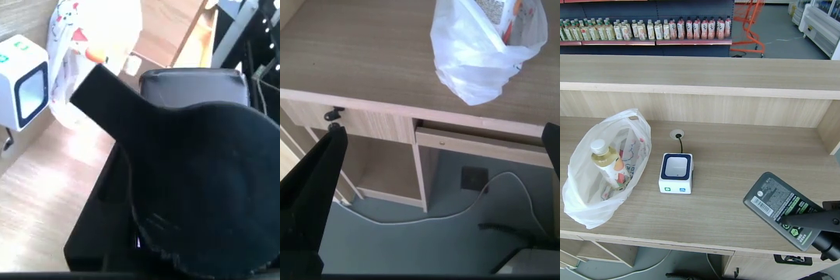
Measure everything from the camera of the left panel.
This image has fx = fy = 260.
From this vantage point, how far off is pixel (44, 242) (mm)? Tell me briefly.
About 551 mm.
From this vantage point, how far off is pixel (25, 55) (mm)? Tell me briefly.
About 386 mm.
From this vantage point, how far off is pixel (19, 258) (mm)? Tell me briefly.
About 515 mm.
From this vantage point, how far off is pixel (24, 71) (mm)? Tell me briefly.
About 372 mm.
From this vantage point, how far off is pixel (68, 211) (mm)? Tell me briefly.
About 618 mm.
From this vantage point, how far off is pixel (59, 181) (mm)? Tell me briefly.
About 663 mm.
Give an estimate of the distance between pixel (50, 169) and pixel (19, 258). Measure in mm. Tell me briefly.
About 223 mm apart.
